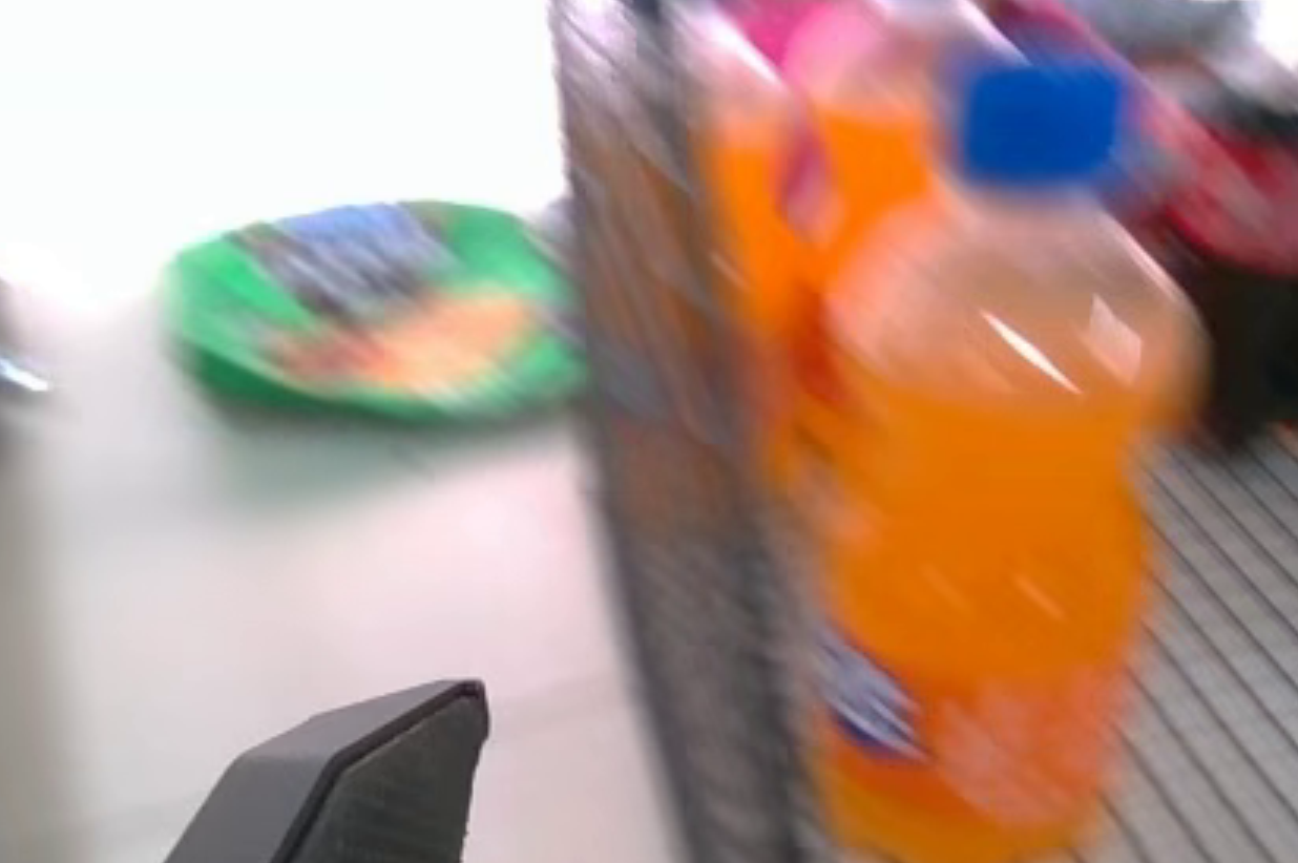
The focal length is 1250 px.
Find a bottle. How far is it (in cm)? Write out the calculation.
Pixel: (1016, 344)
Edge pixels: (836, 463), (1137, 494)
Size in pixels = √((1137 − 836)² + (494 − 463)²) = 303 px
Actual size ≈ 5.1 cm
Distance = focal length × actual size ÷ size in pixels = 1250 × 5.1 ÷ 303 = 21.0 cm
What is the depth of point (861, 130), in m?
0.294
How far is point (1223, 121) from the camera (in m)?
0.343
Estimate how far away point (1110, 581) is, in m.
0.217
